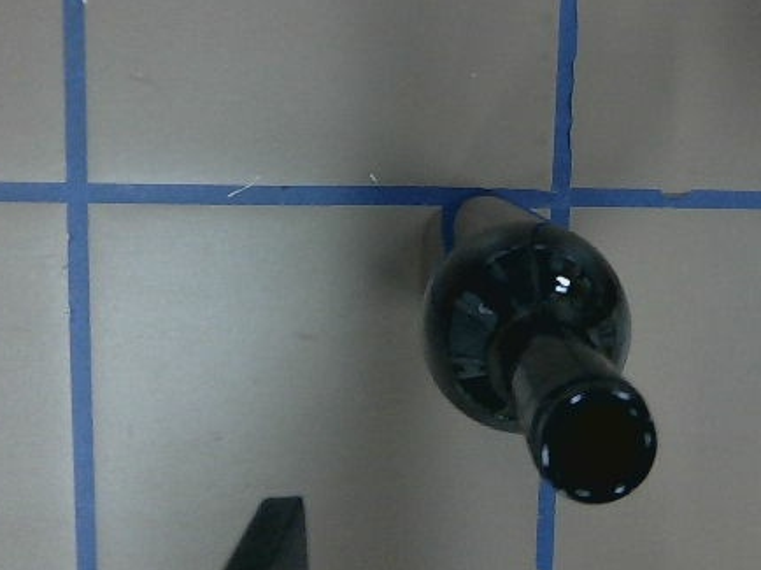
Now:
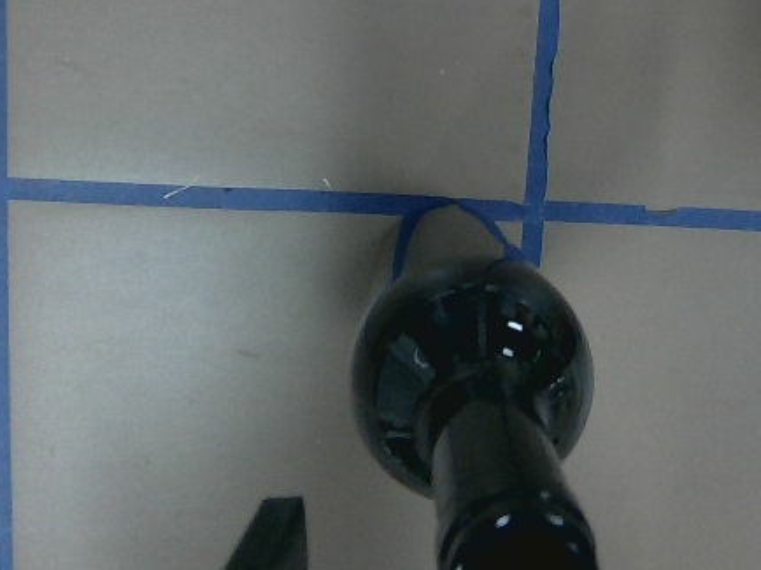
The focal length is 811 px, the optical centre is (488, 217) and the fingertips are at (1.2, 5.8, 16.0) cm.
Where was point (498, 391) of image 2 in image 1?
[556, 326]
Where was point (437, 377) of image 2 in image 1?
[500, 321]
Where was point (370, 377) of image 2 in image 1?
[441, 331]
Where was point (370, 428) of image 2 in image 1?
[444, 373]
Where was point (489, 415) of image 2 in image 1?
[551, 339]
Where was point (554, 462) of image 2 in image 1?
[611, 368]
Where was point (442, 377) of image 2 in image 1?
[505, 320]
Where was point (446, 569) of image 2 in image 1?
[536, 449]
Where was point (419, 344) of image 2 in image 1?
[482, 298]
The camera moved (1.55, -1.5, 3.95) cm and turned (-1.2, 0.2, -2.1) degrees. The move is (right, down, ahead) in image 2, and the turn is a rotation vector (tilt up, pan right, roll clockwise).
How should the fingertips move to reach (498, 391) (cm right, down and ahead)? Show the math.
Same point in image 1: (556, 326)
Lens distortion: small
Corrected for the turn = (556, 326) rotated by (1.2, -0.2, 2.1) degrees = (549, 311)
Disparity in y = 311 − 391 = -80 px
Pixels from centre = 311 − 217 = 94 px
Depth = (focal length × move down − pixels from centre × move ahead) ÷ disparity = (811 × (-1.5) − 94 × 3.95) ÷ (-80) = (-1216.5 − 371.3) ÷ (-80) = -1587.8 ÷ (-80) = 19.8 cm
Right of the camera = (x − centre x) × depth ÷ focal length = (498 − 488) × 19.8 ÷ 811 = 0.2 cm
Down from the camera = (y − centre y) × depth ÷ focal length = (391 − 217) × 19.8 ÷ 811 = 4.2 cm
Offset = (right, down, depth) − fingertips = (0.2, 4.2, 19.8) − (1.2, 5.8, 16.0) = (-1.0, -1.6, 3.8) cm
Would the fingertips close on that exact spot? no
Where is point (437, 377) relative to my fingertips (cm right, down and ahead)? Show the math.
Same point in image 1: (500, 321)
Lens distortion: small
Corrected for the turn = (500, 321) rotated by (1.2, -0.2, 2.1) degrees = (494, 304)
Disparity in y = 304 − 377 = -73 px
Pixels from centre = 304 − 217 = 87 px
Depth = (focal length × move down − pixels from centre × move ahead) ÷ disparity = (811 × (-1.5) − 87 × 3.95) ÷ (-73) = (-1216.5 − 343.65) ÷ (-73) = -1560.15 ÷ (-73) = 21.4 cm
Right of the camera = (x − centre x) × depth ÷ focal length = (437 − 488) × 21.4 ÷ 811 = -1.3 cm
Down from the camera = (y − centre y) × depth ÷ focal length = (377 − 217) × 21.4 ÷ 811 = 4.2 cm
Offset = (right, down, depth) − fingertips = (-1.3, 4.2, 21.4) − (1.2, 5.8, 16.0) = (-2.5, -1.6, 5.4) cm
Would the fingertips close on that exact spot? no
